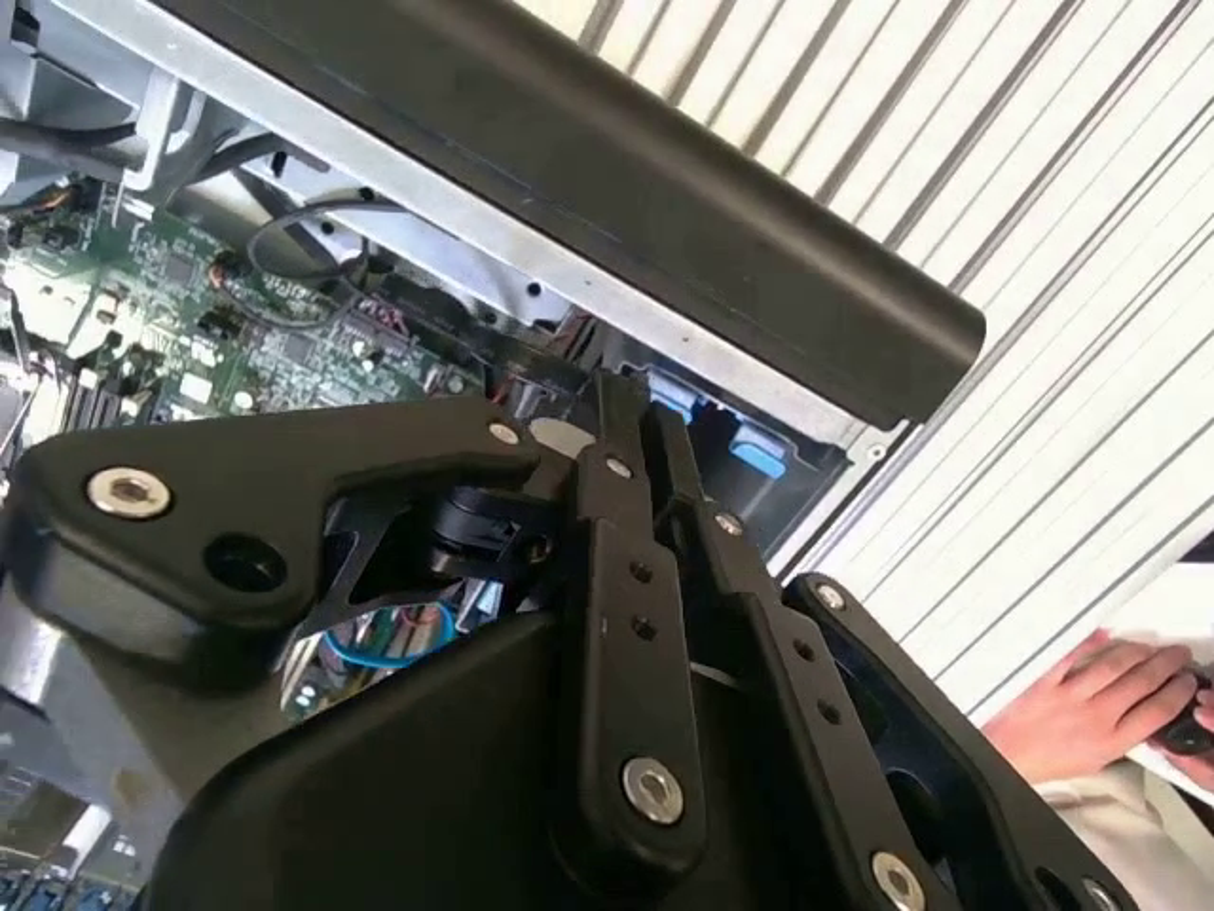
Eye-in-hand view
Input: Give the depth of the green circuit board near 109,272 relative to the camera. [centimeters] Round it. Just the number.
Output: 34
